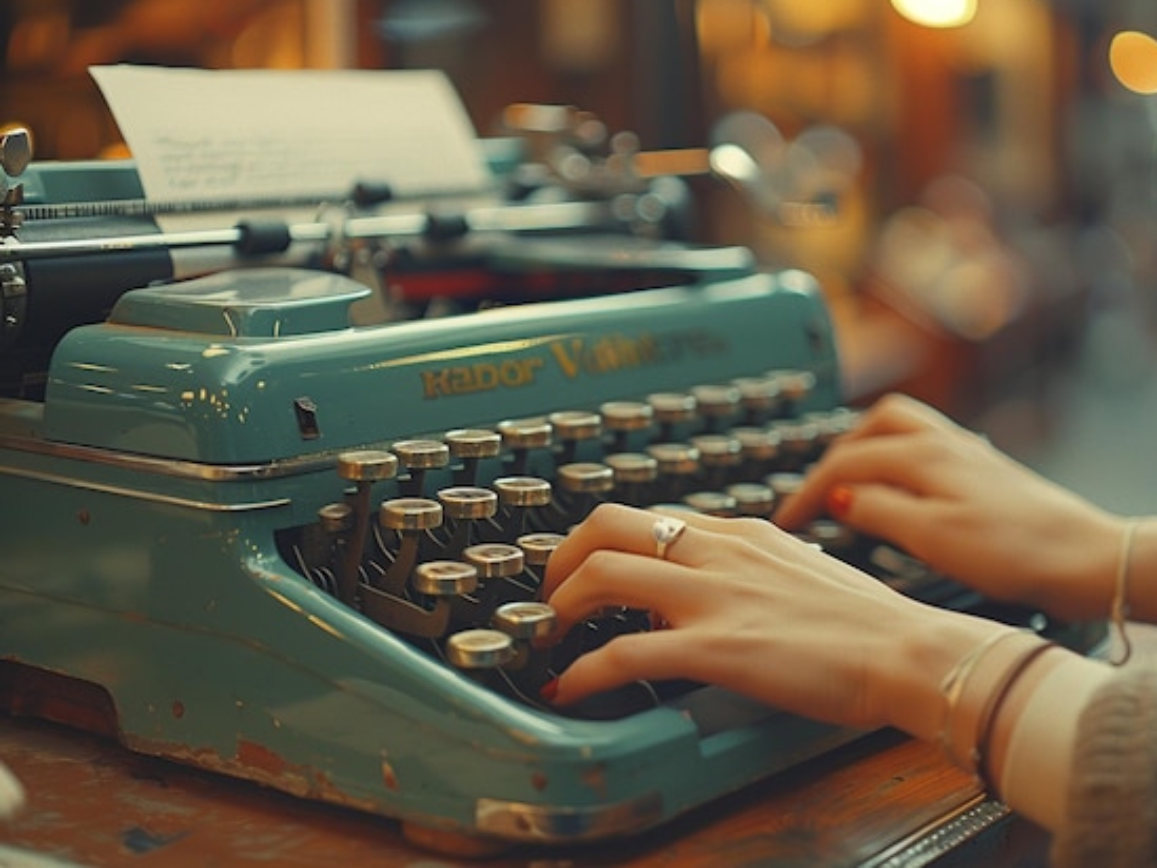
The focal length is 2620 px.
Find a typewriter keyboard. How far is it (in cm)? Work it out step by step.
Location: (532, 491)
Endpoints: (310, 580), (854, 416)
Size in pixels = sqrt((854 - 310)^2 + (580 - 416)^2) = 568 px
True size: about 20.5 cm
Depth = focal length * true size / size in pixels = 2620 * 20.5 / 568 = 94.6 cm
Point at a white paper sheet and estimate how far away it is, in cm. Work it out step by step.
Location: (289, 133)
Endpoints: (116, 121), (475, 142)
Size in pixels = sqrt((475 - 116)^2 + (142 - 121)^2) = 360 px
True size: about 15.4 cm
Depth = focal length * true size / size in pixels = 2620 * 15.4 / 360 = 112.1 cm
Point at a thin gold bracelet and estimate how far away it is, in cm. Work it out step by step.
Location: (1122, 599)
Endpoints: (1115, 664), (1130, 519)
Size in pixels = sqrt((1130 - 1115)^2 + (664 - 519)^2) = 146 px
True size: about 5.9 cm
Depth = focal length * true size / size in pixels = 2620 * 5.9 / 146 = 105.9 cm
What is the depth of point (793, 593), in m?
0.865
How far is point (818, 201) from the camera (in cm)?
136.9
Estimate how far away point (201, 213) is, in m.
1.064
